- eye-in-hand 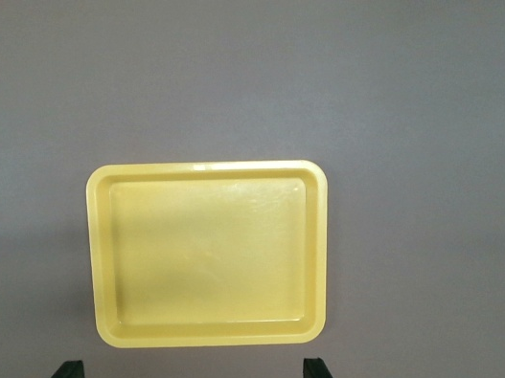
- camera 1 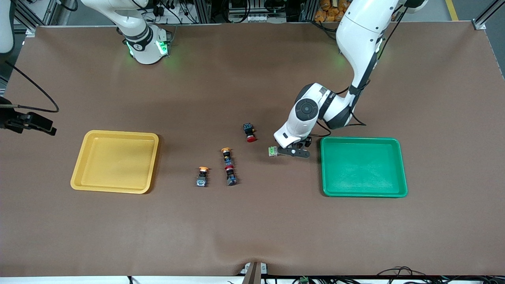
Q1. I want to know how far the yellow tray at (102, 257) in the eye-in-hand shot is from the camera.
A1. About 52.5 centimetres from the camera.

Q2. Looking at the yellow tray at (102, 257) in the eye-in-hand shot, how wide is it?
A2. The yellow tray at (102, 257) in the eye-in-hand shot: about 33.0 centimetres.

